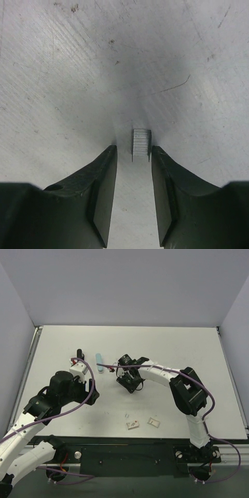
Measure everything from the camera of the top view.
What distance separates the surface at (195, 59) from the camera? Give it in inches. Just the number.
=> 4.5
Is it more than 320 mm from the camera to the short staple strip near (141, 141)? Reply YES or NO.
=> NO.
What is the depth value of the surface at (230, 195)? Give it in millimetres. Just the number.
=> 32
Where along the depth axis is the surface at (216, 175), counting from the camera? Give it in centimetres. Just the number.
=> 16.3
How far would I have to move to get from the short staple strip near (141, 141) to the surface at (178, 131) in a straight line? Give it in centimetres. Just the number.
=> 2.7
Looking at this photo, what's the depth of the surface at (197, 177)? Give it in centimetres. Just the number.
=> 8.6
